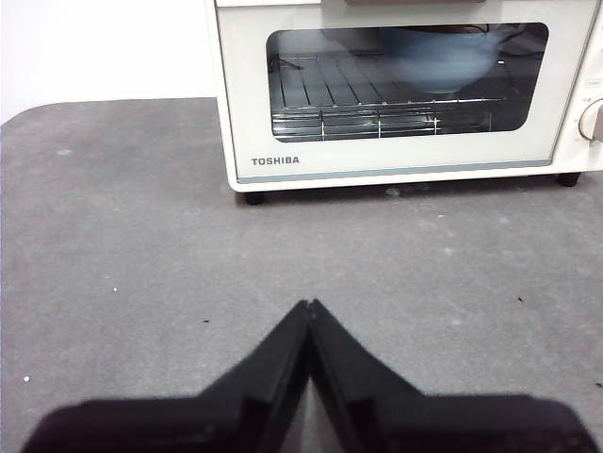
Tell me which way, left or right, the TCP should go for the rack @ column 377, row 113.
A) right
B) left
A
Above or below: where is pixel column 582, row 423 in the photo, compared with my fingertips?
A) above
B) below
B
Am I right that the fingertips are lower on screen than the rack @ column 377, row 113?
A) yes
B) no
A
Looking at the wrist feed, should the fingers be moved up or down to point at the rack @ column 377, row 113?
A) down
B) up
B
